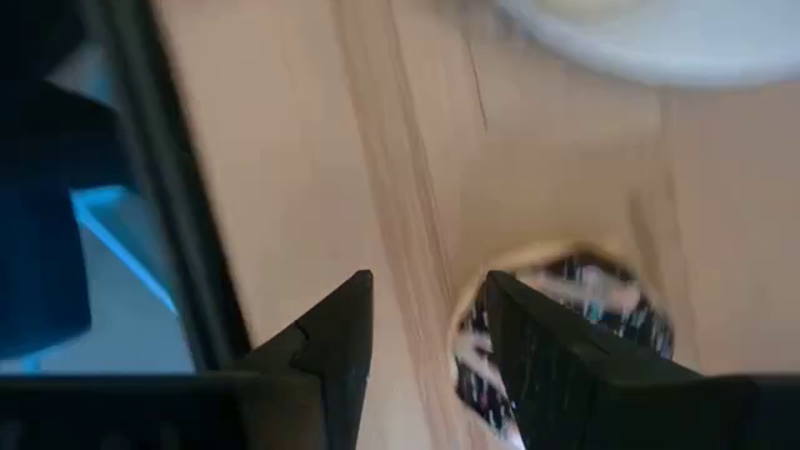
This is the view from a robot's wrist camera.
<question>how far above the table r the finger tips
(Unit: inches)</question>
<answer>2.3 inches.</answer>
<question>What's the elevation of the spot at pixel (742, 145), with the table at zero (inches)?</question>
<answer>0.0 inches.</answer>
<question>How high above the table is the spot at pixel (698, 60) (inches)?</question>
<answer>1.0 inches.</answer>
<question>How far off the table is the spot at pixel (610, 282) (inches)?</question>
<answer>1.1 inches.</answer>
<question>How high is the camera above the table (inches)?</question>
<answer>6.5 inches.</answer>
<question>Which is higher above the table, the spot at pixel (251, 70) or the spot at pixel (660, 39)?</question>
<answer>The spot at pixel (660, 39).</answer>
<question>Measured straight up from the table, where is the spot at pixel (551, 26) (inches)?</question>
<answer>1.1 inches.</answer>
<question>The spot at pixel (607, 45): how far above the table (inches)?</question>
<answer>1.0 inches.</answer>
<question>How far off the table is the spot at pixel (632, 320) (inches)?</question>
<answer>1.2 inches.</answer>
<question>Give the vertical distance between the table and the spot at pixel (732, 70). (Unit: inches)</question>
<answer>1.0 inches.</answer>
